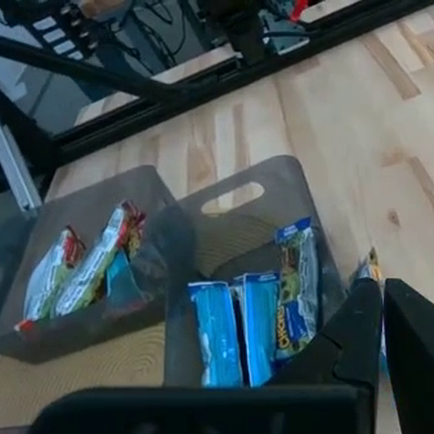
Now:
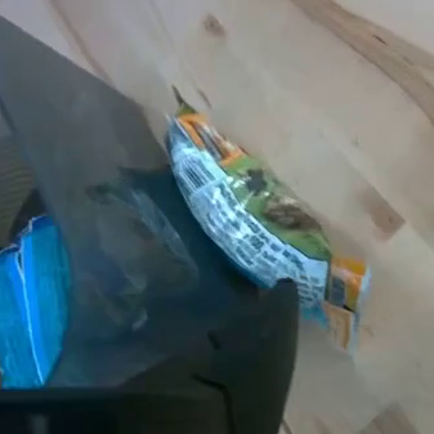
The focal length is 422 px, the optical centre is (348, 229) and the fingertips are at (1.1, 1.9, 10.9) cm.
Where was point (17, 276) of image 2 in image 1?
[229, 302]
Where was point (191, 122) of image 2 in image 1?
[375, 270]
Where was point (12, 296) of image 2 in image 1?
[224, 312]
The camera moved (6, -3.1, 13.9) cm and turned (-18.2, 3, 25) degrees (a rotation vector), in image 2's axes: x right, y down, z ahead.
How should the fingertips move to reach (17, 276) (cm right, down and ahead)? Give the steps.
Same point in image 1: (229, 302)
Lens distortion: small
Corrected for the turn = (229, 302) rotated by (18.2, -3, -25) degrees = (221, 219)
Shift in x = 221 - 17 = 204 px
Pixels from centre = 221 - 348 = -127 px
Depth = (focal length * move right - pixels from centre * move ahead) / shift = (422 * 6 - (-127) * 13.9) / 204 = (2532 - (-1765.3)) / 204 = 4297.3 / 204 = 21.1 cm
Right of the camera ≈ -16.8 cm
Down from the camera ≈ 2.4 cm
From the fingertips = (right, down, depth) - fingertips = (-16.8, 2.4, 21.1) - (1.1, 1.9, 10.9) = (-17.9, 0.5, 10.2) cm
Is that point where the fingertips would close? no
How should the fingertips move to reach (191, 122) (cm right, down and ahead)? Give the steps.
Same point in image 1: (375, 270)
Lens distortion: small
Corrected for the turn = (375, 270) rotated by (18.2, -3, -25) degrees = (339, 128)
Shift in x = 339 - 191 = 148 px
Pixels from centre = 339 - 348 = -9 px
Depth = (focal length * move right - pixels from centre * move ahead) / shift = (422 * 6 - (-9) * 13.9) / 148 = (2532 - (-125.1)) / 148 = 2657.1 / 148 = 18.0 cm
Right of the camera = (x - centre x) * depth / focal length = (191 - 348) * 18.0 / 422 = -6.7 cm
Down from the camera = (y - centre y) * depth / focal length = (122 - 229) * 18.0 / 422 = -4.6 cm
From the fingertips = (right, down, depth) - fingertips = (-6.7, -4.6, 18.0) - (1.1, 1.9, 10.9) = (-7.8, -6.5, 7.1) cm
Is that point where the fingertips would close? no
